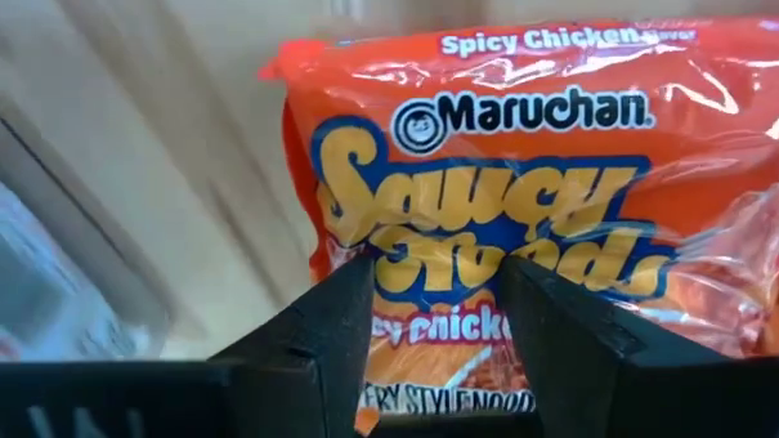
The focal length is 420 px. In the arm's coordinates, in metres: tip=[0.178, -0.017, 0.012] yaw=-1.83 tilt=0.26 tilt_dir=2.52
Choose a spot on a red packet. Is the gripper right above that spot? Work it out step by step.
Red packet: pixel (516, 195)
Going straight down, the gripper lands at: (450, 278)
Error right in the picture ≈ 0.014 m
Error up in the picture ≈ 0.025 m
Picture right, in the arm's axes = (cos(yaw), sin(yaw)) = (cos(-1.83), sin(-1.83)) = (-0.256, -0.967)
Picture up, in the arm's axes = (-sin(yaw), cos(yaw)) = (0.967, -0.256)
Move = error right * picture right + error up * picture up = 0.014 * (-0.256, -0.967) + 0.025 * (0.967, -0.256) = (0.021, -0.020) m
Target = tip + move = (0.178, -0.017) + (0.021, -0.020) = (0.199, -0.037) m
Length of the move = sqrt(0.021^2 + (-0.020)^2) = 0.029 m
Lined up (within 0.02 m)? 0.029 >= 0.02, so no
